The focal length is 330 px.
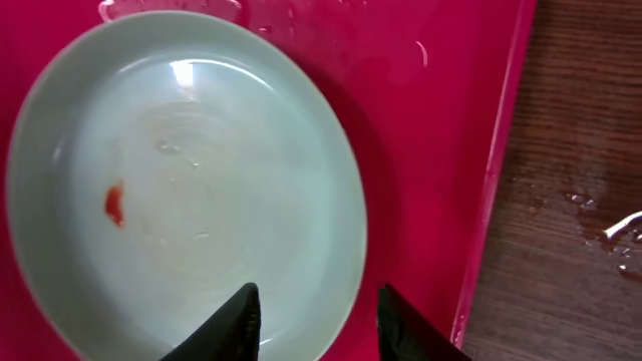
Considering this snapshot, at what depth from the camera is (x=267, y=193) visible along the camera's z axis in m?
0.157

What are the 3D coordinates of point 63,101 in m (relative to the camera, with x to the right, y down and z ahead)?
(-0.133, -0.041, 0.168)

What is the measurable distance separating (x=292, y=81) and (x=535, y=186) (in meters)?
0.112

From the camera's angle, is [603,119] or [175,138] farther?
[175,138]

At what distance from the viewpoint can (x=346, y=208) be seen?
0.480 ft

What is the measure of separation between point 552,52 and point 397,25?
6.3cm

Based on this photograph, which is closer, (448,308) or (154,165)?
(448,308)

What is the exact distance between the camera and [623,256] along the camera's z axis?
0.433 ft

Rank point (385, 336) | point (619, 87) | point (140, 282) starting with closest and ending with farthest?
point (385, 336), point (619, 87), point (140, 282)

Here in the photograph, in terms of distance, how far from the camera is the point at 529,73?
0.132m

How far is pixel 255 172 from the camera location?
157 mm

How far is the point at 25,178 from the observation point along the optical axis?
17.3 centimetres

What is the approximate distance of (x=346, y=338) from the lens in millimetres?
159

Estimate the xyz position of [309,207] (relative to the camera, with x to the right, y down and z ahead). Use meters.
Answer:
(-0.004, 0.013, 0.152)

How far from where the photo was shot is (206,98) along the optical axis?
0.159m

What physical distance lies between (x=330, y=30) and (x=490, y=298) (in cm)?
14.0

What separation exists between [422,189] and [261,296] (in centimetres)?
9.5

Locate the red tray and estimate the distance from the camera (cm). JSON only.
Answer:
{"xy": [440, 150], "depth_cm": 14.1}

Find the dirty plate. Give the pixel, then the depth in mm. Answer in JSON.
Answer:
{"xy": [181, 181], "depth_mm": 168}
